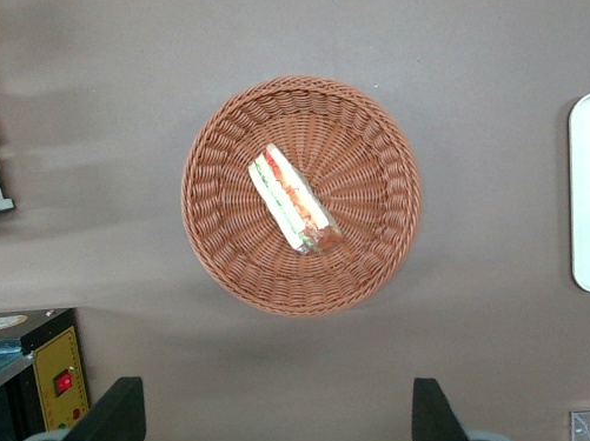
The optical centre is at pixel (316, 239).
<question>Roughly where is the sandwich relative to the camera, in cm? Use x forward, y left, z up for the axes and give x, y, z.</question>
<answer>(52.0, 3.0, 4.2)</answer>
